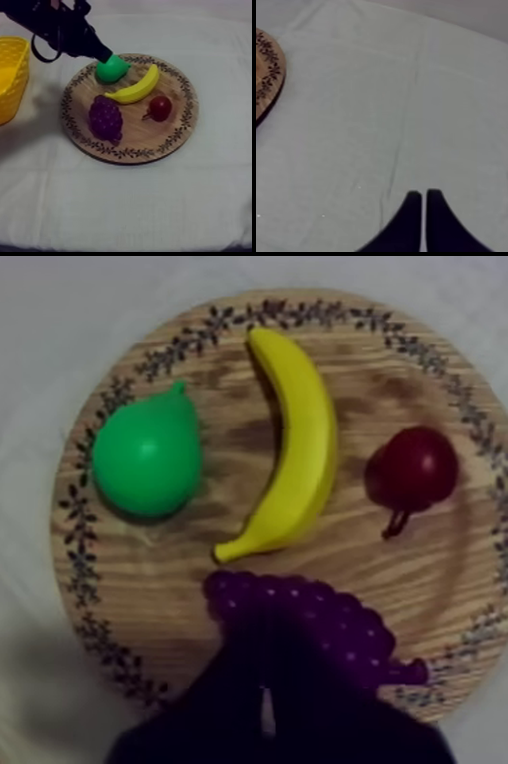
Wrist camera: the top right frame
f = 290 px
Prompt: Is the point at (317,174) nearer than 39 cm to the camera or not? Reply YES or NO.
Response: YES

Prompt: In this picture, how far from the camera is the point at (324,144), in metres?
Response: The camera is 0.333 m from the point at (324,144).

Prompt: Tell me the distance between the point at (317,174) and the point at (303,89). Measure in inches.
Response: Around 5.5 in.

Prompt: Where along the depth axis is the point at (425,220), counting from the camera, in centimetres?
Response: I'd estimate 8.7 cm.

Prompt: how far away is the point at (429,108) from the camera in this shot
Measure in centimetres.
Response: 39.6 cm from the camera.

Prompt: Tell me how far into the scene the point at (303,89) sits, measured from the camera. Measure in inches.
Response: It's roughly 15.5 in from the lens.

